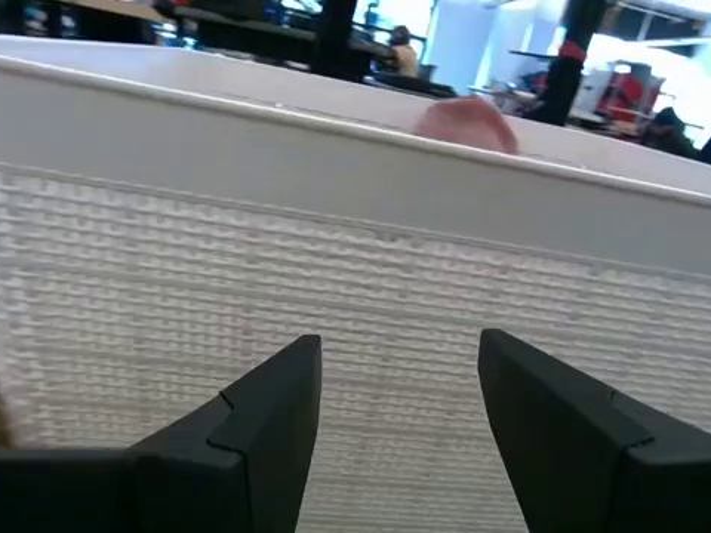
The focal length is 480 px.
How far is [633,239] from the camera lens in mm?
138

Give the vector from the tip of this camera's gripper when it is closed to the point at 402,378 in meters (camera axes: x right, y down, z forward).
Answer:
(0.004, 0.017, 0.050)

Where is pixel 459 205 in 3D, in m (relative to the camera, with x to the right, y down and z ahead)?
(0.028, -0.017, 0.130)

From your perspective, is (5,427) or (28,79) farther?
(5,427)

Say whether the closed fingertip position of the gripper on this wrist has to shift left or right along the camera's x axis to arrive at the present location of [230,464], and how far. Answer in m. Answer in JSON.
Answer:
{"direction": "left", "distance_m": 0.026}

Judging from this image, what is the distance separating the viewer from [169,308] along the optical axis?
0.458 feet

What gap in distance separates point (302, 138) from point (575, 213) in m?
0.078

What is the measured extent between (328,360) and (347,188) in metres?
0.057

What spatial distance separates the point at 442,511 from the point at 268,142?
0.530 ft

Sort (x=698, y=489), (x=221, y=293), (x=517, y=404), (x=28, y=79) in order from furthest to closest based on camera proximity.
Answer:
(x=221, y=293), (x=28, y=79), (x=517, y=404), (x=698, y=489)

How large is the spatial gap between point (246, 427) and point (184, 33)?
4.225ft

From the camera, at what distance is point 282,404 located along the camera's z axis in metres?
0.071

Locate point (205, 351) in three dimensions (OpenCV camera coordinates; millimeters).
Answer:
(-46, 26, 148)

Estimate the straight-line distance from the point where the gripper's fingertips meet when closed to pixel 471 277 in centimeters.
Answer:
4.3

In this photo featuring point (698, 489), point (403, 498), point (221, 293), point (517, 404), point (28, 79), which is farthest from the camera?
point (403, 498)

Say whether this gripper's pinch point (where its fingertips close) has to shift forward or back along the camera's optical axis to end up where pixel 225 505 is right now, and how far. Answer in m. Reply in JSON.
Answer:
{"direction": "back", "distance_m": 0.058}

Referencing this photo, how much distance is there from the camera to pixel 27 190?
4.74 inches

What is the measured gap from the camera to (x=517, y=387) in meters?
0.085

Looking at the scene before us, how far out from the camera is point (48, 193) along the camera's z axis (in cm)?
12.1

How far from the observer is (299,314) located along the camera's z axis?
0.144 m

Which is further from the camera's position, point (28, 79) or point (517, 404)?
point (28, 79)

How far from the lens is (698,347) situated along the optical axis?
0.527 ft

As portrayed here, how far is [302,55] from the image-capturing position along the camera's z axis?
45.40 inches

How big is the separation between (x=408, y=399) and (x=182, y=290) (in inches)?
3.21

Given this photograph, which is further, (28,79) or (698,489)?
(28,79)

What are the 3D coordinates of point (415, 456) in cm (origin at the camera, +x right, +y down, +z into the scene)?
(2.2, 7.1, 17.7)
